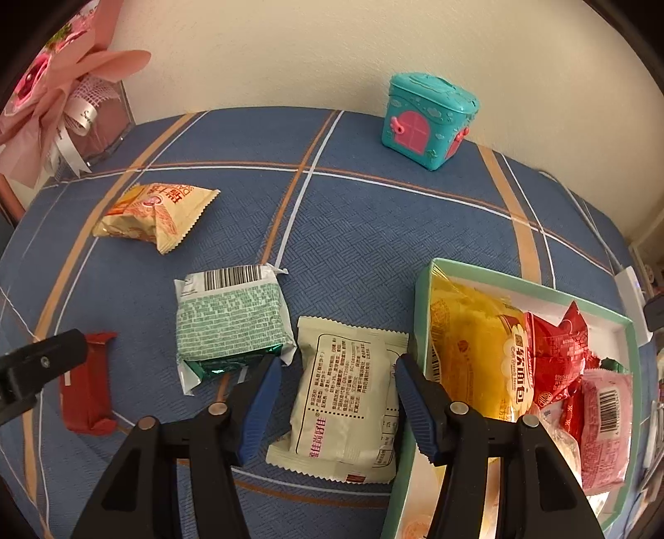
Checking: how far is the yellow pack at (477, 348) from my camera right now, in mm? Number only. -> 98
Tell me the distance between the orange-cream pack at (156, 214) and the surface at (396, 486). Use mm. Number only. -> 215
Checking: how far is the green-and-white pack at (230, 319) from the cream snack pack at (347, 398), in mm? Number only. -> 68
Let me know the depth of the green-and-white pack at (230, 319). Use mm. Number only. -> 118
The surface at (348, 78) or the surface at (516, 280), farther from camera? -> surface at (348, 78)
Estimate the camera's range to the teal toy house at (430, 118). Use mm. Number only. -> 177
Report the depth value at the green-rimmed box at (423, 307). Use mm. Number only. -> 129
